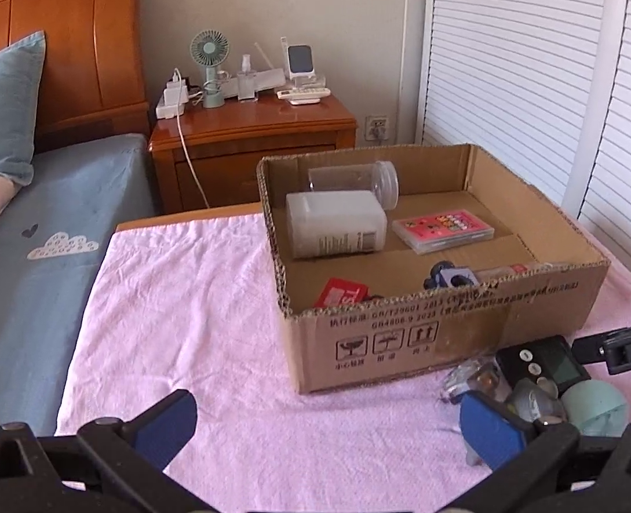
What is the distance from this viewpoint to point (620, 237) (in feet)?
1.927

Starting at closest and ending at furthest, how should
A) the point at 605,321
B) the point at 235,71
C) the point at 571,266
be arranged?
the point at 571,266, the point at 605,321, the point at 235,71

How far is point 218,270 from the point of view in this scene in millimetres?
403

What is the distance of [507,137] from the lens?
0.923 metres

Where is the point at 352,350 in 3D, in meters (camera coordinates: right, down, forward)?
(0.023, 0.058, 0.264)

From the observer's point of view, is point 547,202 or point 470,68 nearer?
point 547,202

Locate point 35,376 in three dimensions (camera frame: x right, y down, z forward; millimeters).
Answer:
(-315, 127, 397)

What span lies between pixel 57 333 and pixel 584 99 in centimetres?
91.2

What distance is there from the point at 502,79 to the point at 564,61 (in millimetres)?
229

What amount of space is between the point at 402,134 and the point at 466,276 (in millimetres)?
1240

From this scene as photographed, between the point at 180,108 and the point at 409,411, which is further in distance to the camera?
the point at 180,108

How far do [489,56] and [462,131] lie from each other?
0.252 meters

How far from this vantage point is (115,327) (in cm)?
34.4

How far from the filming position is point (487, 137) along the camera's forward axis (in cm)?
101.2

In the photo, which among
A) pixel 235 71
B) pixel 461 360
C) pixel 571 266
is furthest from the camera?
pixel 235 71

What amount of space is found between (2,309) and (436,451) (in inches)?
22.52

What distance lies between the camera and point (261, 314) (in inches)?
13.95

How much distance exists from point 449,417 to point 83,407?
0.264 m

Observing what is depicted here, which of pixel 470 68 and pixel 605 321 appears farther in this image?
pixel 470 68

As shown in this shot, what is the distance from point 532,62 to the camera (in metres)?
0.767

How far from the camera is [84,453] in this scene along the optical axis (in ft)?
0.254

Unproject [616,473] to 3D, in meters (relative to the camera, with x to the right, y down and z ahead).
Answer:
(0.057, 0.040, 0.059)

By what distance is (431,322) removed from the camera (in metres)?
0.264
